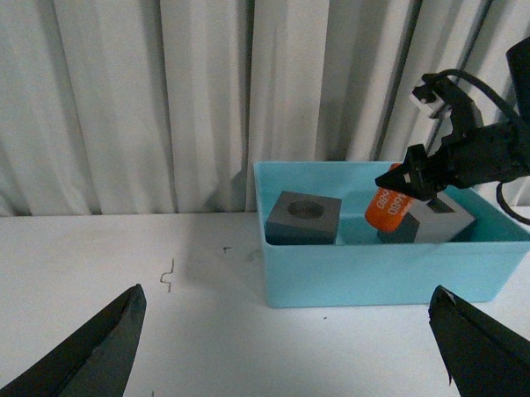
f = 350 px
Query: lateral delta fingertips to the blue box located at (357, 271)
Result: Right 11.7 centimeters
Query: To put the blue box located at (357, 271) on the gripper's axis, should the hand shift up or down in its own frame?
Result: Down
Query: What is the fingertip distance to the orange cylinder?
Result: 36.5 centimeters
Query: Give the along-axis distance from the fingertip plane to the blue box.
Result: 23.9 centimeters
